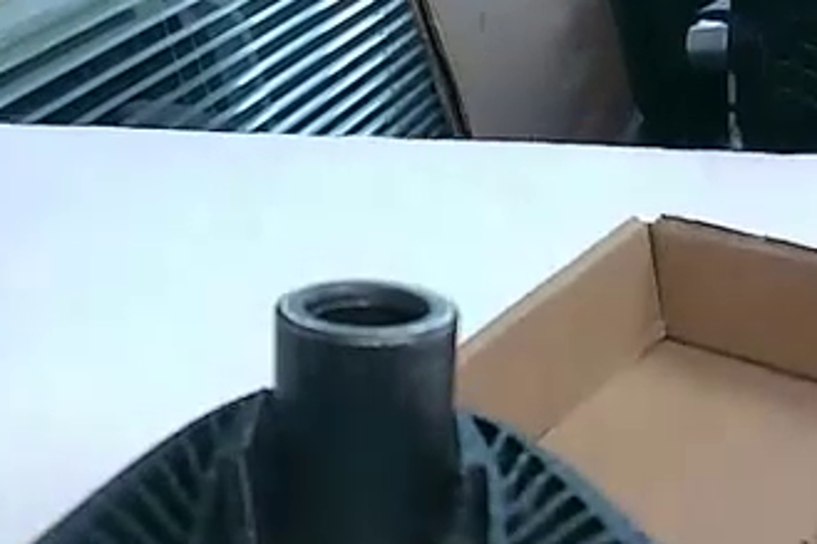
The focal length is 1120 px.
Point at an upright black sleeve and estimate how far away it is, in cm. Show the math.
Position in the image: (361, 517)
Opposite edges: (275, 463), (461, 474)
Span in the image = sqrt((461 - 275)^2 + (474 - 463)^2) = 186 px
Physical span: about 1.9 cm
Distance from the camera = focal length * physical span / span in the image = 1120 * 1.9 / 186 = 11.4 cm
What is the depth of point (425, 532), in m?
0.12
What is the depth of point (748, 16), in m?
0.75
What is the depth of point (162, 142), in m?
0.58
